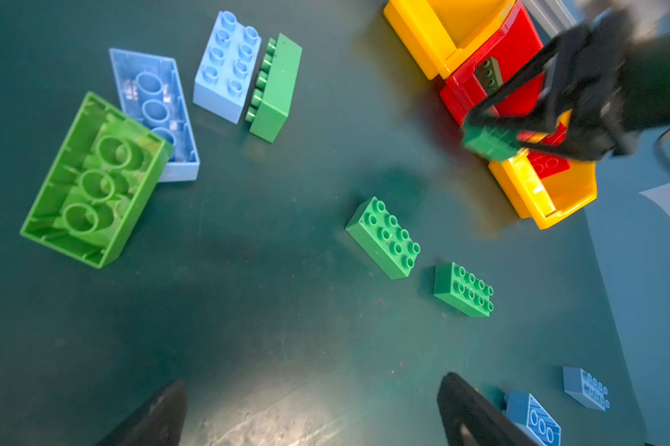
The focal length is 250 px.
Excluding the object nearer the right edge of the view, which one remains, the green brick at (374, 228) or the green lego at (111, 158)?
the green lego

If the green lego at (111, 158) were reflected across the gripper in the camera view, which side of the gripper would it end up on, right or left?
right

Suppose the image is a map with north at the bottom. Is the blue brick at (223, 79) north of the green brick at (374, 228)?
no

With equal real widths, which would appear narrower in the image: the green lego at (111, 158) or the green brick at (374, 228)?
the green brick

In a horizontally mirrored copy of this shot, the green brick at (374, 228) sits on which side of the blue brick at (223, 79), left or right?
left

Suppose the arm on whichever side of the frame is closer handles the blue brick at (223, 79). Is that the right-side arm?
no

